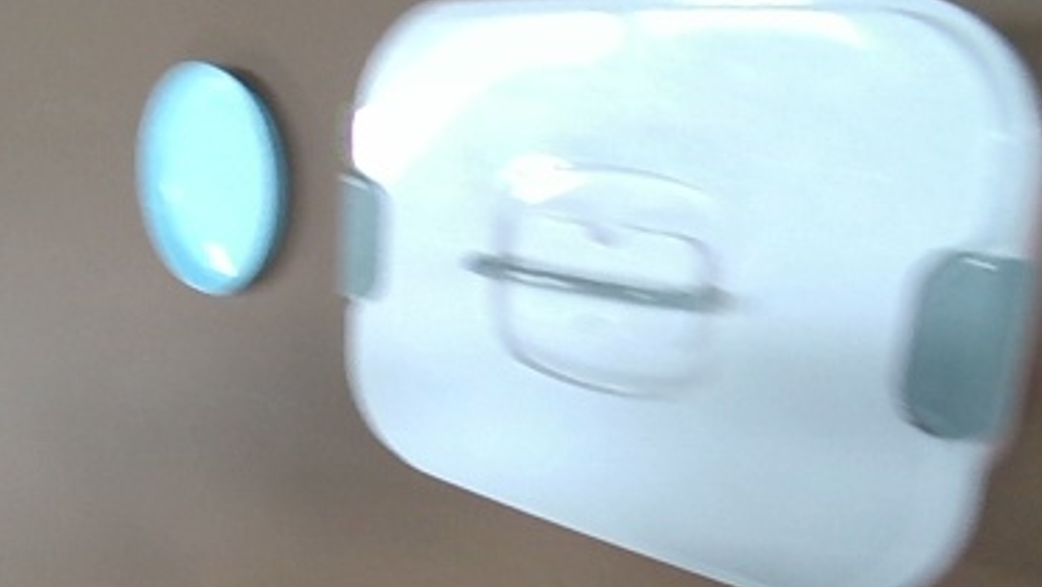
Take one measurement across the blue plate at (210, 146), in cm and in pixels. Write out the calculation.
Real span ~ 18.5 cm
Opposite edges: (210, 65), (210, 292)
Span in the image = 292 - 65 = 227 px
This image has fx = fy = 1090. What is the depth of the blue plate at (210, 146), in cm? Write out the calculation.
Depth = focal length * real span / span in the image = 1090 * 18.5 / 227 = 88.8 cm
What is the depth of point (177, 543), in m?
1.07
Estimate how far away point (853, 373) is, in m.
0.41
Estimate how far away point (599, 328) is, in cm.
48.4
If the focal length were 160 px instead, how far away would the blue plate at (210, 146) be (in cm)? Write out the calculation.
Depth = focal length * real span / span in the image = 160 * 18.5 / 227 = 13.0 cm
